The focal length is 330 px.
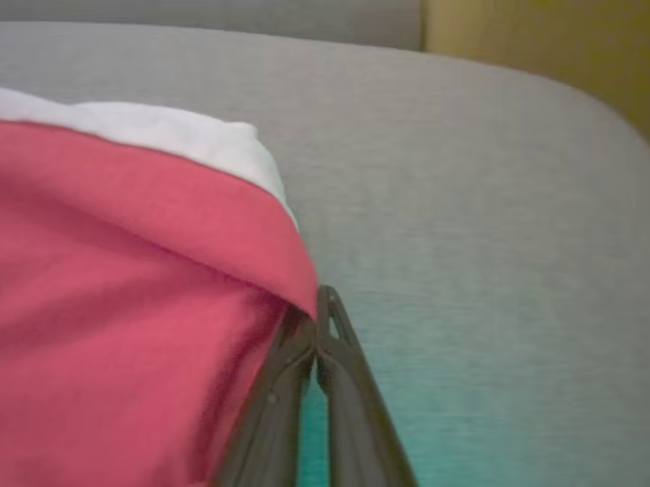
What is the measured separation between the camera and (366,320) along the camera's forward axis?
13.0cm

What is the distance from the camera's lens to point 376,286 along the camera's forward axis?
139 mm

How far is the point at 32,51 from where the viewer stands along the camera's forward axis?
0.210 meters

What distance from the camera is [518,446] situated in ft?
0.372

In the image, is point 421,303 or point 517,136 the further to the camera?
point 517,136

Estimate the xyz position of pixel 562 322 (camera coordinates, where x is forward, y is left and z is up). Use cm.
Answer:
(14.4, -10.3, -3.5)

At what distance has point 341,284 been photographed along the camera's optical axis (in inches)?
5.39

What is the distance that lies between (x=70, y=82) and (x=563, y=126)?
1.035 feet

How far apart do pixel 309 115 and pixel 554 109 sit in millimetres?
182

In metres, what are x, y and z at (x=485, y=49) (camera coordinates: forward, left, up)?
(0.350, -0.160, 0.194)

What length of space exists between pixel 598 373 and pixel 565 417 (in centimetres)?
2.8

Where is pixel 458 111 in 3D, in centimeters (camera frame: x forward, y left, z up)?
(22.5, -8.6, 8.5)

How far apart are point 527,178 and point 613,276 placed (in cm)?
6.7

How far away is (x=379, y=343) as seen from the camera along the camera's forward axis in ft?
0.413

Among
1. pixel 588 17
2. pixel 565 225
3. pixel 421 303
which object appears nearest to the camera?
pixel 421 303

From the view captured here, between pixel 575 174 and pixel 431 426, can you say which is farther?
pixel 575 174

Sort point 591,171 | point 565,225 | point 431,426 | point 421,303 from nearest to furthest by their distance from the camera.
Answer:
point 431,426 → point 421,303 → point 565,225 → point 591,171

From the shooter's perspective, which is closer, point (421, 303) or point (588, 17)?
point (421, 303)

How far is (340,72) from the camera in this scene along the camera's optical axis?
0.777ft

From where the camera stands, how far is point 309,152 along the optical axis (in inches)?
7.05

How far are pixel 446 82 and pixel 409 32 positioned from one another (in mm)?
216

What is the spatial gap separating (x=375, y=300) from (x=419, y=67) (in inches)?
7.88

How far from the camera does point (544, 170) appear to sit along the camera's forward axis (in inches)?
7.98
